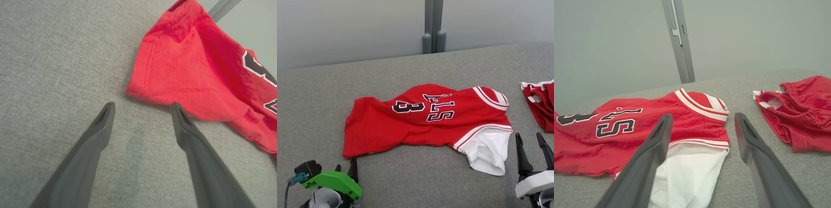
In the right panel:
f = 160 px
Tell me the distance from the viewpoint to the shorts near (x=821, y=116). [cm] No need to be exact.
20 centimetres
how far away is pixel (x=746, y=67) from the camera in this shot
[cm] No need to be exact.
77 centimetres
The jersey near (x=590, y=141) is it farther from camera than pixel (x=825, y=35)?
no
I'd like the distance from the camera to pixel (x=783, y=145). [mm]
224 millimetres
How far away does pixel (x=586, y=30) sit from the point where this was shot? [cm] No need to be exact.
67 centimetres
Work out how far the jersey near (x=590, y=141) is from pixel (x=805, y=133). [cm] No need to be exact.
33 centimetres
